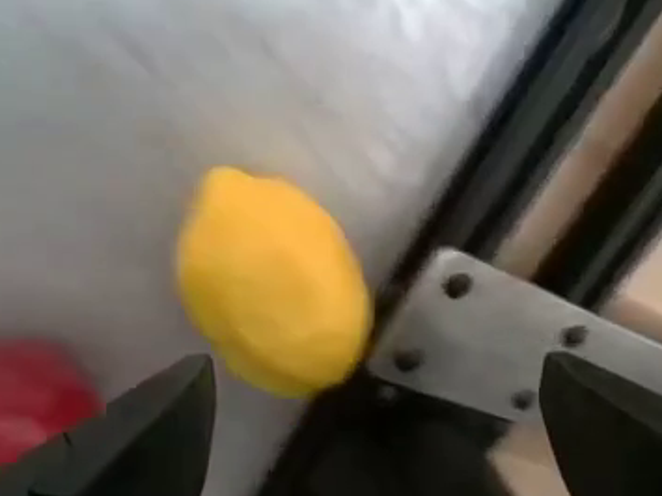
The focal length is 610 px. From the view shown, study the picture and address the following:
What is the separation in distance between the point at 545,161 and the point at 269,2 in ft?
0.311

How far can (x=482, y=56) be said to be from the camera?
188mm

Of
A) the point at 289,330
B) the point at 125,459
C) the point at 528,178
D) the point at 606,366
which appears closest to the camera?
the point at 125,459

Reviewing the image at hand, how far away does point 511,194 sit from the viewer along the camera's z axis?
0.192 m

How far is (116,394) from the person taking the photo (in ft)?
0.663

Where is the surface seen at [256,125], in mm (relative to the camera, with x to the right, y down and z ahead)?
(-22, -36, 179)

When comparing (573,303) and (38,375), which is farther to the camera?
(573,303)

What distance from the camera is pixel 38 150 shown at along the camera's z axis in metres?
0.166

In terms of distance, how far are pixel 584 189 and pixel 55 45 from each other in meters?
0.169

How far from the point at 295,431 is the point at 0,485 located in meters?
0.172

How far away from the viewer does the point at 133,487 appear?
0.070 m

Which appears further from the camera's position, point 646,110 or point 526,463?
point 526,463

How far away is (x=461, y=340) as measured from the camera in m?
0.201

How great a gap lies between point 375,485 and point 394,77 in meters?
0.122

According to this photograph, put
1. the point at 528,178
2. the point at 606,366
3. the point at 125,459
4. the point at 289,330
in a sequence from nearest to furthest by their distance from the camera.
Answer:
the point at 125,459 → the point at 289,330 → the point at 528,178 → the point at 606,366

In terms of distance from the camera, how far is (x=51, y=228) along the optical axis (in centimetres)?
17.5

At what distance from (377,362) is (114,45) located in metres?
0.122

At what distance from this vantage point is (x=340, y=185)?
193 millimetres

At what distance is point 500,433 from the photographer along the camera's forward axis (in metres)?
0.224

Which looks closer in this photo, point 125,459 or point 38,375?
point 125,459

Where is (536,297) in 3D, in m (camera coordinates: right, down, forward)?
(0.068, 0.017, 0.201)

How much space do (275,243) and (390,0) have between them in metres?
0.080

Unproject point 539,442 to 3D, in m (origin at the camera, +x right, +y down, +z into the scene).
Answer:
(0.082, 0.077, 0.234)
